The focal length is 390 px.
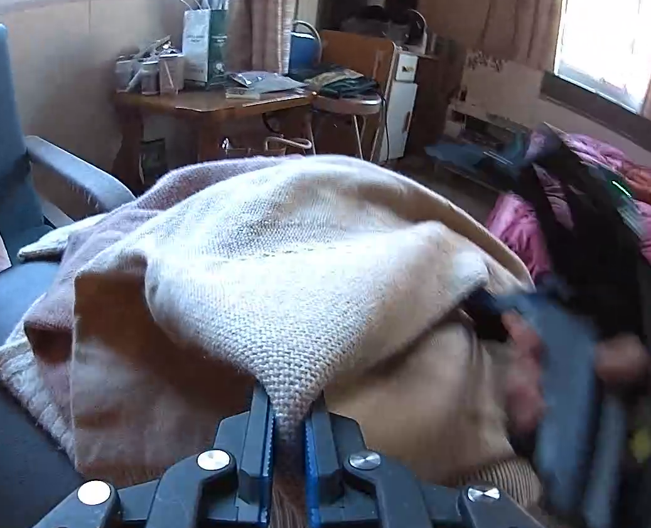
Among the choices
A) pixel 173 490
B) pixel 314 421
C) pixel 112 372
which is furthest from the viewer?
pixel 112 372

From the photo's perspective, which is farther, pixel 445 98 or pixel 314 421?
pixel 445 98

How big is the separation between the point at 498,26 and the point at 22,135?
8.354ft

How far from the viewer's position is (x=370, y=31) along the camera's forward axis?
1.775m

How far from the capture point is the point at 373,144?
1820mm

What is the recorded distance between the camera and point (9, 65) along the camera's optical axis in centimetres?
58.0

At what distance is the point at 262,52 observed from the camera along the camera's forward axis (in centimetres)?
132.1

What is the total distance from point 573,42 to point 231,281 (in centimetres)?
268.7

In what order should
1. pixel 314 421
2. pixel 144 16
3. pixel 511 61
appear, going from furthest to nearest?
pixel 511 61, pixel 144 16, pixel 314 421

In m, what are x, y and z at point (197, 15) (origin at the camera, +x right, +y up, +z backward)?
(-0.375, 0.779, -0.973)

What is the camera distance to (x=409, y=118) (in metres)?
2.060

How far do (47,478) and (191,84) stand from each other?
3.879 ft

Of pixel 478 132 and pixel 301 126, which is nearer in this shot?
pixel 301 126

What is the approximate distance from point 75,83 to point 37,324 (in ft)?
3.571

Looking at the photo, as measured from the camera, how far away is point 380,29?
175.5 centimetres

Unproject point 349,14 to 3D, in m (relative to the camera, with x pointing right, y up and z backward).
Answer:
(0.163, 1.367, -1.807)

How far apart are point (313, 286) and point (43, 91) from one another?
1229 millimetres

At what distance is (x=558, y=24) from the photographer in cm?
171.7

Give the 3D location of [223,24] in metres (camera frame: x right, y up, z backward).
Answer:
(-0.299, 0.755, -1.015)

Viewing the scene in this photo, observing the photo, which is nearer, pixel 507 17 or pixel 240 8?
pixel 240 8

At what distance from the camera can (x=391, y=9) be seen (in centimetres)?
186.4

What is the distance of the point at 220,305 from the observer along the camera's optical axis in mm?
124

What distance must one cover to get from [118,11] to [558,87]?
92.79 inches
